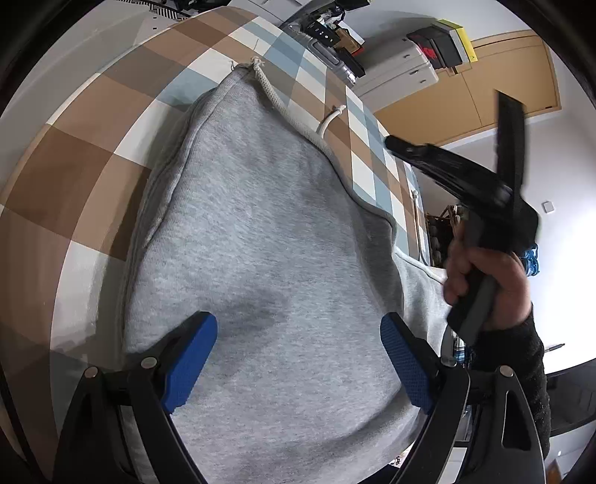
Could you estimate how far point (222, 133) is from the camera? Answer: 141 millimetres
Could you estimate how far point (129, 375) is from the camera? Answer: 63 millimetres
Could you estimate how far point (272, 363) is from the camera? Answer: 139 millimetres
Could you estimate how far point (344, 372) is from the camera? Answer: 182 millimetres
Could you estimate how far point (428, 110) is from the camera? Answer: 1549 millimetres
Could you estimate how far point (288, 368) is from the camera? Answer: 146 millimetres
